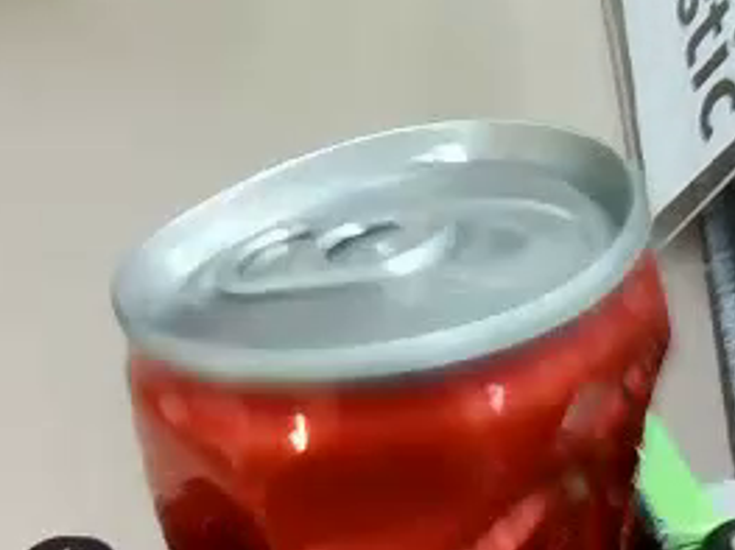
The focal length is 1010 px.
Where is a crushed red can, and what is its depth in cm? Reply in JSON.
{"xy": [401, 339], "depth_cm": 9.9}
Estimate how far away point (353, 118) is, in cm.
28.5
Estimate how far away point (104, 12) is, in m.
0.313
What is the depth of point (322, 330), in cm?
10.3
